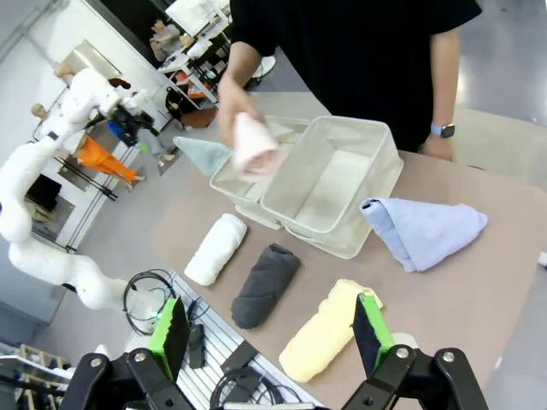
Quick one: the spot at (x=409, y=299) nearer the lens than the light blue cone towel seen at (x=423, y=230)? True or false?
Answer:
false
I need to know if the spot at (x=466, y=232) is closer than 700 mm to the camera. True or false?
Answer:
true
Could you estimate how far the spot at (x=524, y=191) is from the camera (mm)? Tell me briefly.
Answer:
Roughly 470 mm.
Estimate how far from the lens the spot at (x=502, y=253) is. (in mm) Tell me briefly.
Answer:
About 462 mm from the camera.
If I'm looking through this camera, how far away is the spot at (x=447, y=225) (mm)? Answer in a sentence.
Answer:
I'd estimate 473 mm.
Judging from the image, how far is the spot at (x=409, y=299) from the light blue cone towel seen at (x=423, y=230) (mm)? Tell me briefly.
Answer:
Close to 166 mm.
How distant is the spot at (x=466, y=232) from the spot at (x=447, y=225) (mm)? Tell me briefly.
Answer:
About 43 mm, straight-line.
